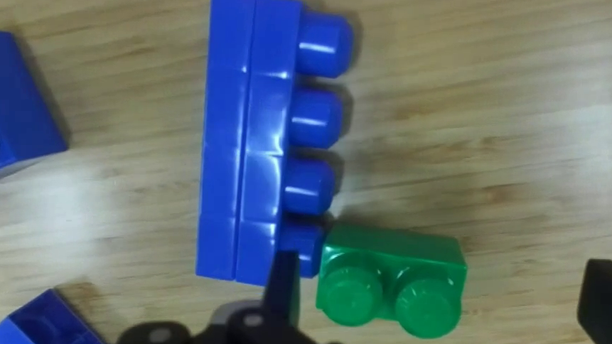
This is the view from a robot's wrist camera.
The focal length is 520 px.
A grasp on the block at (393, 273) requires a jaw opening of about 6.1 cm.
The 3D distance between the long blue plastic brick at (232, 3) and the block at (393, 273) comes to 13.1 cm.
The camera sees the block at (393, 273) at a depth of 22.8 cm.
